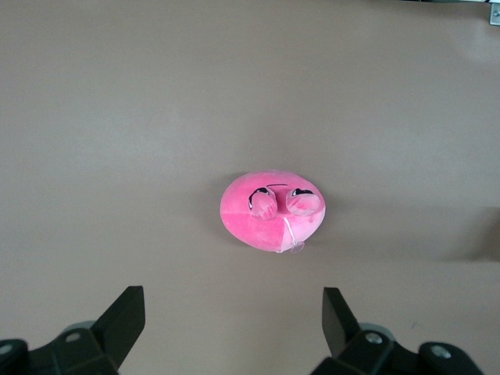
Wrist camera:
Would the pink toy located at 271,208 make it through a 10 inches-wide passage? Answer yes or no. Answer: yes
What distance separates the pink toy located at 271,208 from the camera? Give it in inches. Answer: 17.3 inches
